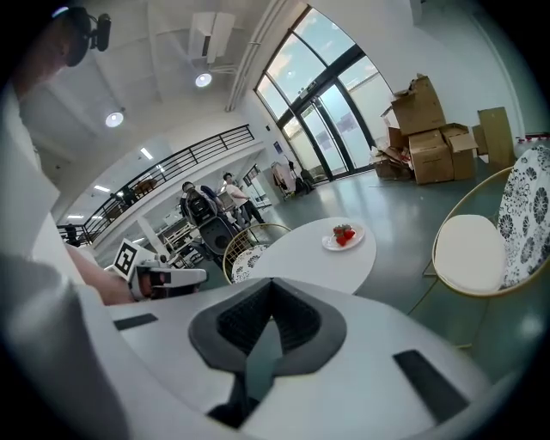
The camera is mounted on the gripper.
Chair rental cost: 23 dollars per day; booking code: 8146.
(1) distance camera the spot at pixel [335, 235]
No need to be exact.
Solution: About 0.4 m from the camera.
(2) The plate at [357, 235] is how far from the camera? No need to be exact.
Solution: Roughly 0.4 m.
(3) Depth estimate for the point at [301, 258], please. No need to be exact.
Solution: Around 0.5 m.
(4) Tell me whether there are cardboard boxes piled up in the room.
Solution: Yes, cardboard boxes are piled up near the wall.
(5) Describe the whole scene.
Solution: A wide-angle view shows a bright indoor space with a round white table, a plate holding something red, and chairs with gold-coloured frames. Behind them are cardboard boxes, a tall glass door and several people. A railing runs along an upper level on the left.
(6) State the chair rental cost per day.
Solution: The chair rental cost is 23 dollars per day.
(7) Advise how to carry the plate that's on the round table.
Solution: Keep it level, supported from below.
